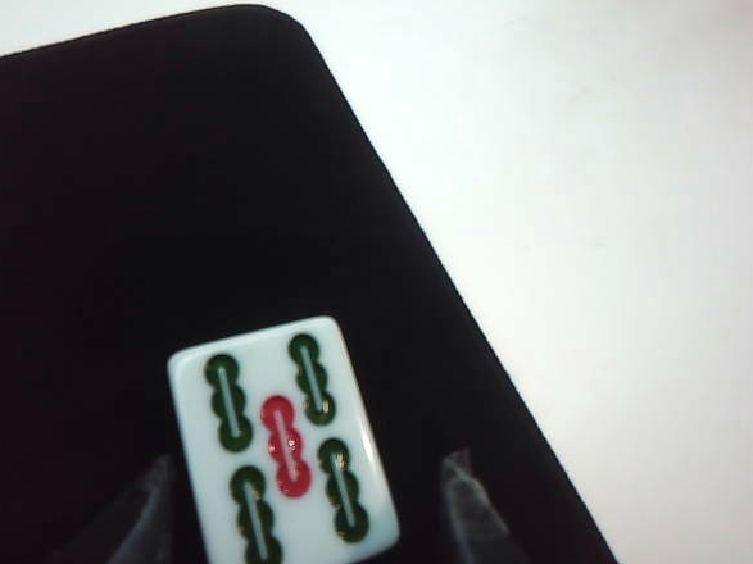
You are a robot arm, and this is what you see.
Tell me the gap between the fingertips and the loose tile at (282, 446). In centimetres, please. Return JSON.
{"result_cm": 1.1}
